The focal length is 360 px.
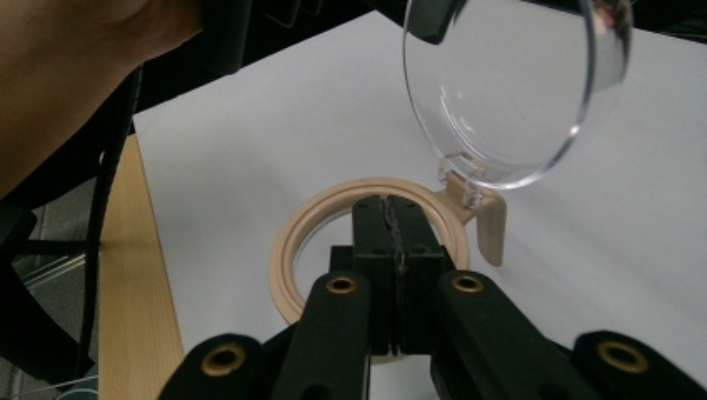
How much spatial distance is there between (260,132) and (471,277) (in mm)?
340

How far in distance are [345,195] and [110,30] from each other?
145mm

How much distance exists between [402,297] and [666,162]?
28.3 cm

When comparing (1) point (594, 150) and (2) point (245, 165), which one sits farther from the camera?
(2) point (245, 165)

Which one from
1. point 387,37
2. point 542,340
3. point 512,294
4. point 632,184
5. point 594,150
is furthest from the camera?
point 387,37

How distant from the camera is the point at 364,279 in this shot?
7.1 centimetres

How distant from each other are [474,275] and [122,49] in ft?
0.673

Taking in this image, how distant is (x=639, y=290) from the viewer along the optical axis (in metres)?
0.202

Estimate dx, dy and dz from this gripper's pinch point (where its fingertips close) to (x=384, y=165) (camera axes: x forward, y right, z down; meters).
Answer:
(0.198, 0.018, -0.035)

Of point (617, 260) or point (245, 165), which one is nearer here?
point (617, 260)

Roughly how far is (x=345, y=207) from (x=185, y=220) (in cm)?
20.8

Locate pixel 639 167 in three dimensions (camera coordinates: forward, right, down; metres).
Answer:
(0.258, 0.205, -0.023)

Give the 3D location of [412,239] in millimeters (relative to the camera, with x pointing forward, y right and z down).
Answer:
(83, 14, 9)

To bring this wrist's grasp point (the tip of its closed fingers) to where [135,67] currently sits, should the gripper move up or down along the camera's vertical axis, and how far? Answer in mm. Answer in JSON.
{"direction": "up", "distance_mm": 80}

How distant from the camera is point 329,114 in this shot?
1.243ft

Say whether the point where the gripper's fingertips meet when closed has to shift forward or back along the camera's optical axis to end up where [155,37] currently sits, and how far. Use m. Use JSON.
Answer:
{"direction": "forward", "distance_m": 0.077}

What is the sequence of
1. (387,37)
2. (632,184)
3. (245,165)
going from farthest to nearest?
(387,37) > (245,165) > (632,184)

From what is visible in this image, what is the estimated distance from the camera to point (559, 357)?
0.166ft

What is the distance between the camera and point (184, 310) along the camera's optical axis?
250mm

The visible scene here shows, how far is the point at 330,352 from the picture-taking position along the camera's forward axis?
5.3cm

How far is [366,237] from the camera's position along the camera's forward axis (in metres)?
0.085

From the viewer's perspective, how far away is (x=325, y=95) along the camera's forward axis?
1.325ft

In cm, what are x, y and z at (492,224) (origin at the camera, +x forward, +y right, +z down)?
(17.5, 6.7, 1.2)

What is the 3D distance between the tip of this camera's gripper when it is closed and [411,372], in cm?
12.3

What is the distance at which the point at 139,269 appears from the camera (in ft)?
0.951

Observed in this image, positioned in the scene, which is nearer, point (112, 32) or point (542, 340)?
point (542, 340)

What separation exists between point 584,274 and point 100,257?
0.366 m
